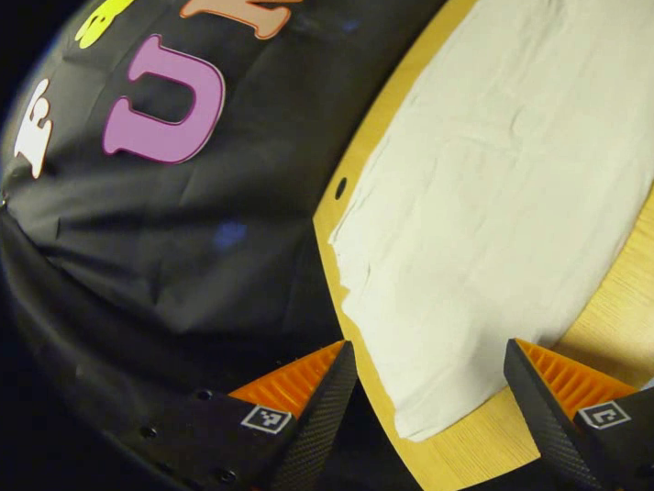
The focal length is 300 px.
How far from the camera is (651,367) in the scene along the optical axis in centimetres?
6.2

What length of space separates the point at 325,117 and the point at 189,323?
705 millimetres

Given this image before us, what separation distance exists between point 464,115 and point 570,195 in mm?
186

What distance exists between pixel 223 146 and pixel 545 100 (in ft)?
2.14

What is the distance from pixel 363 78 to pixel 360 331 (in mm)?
647

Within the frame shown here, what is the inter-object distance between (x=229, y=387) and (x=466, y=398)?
62.8 cm

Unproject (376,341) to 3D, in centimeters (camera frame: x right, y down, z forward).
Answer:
(4.9, 12.4, 31.5)

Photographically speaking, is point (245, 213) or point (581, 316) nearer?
point (581, 316)

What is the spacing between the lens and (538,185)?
0.521 feet

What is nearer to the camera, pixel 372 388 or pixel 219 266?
pixel 372 388

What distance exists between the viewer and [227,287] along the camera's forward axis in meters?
0.76

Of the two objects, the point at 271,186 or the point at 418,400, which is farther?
the point at 271,186

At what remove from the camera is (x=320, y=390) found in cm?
10.5

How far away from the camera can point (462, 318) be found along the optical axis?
202mm

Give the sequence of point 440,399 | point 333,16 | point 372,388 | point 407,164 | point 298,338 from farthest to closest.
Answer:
point 298,338 > point 333,16 > point 407,164 > point 372,388 > point 440,399

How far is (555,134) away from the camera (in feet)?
0.49

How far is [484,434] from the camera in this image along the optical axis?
0.477 ft

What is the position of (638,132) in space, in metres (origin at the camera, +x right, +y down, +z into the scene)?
(0.172, -0.075, 0.083)

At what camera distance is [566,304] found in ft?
0.40

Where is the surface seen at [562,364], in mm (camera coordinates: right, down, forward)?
(92, 62, 85)

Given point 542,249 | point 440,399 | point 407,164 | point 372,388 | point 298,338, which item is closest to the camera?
point 542,249

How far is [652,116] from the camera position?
7.1 cm

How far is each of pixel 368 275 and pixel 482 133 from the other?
242 mm
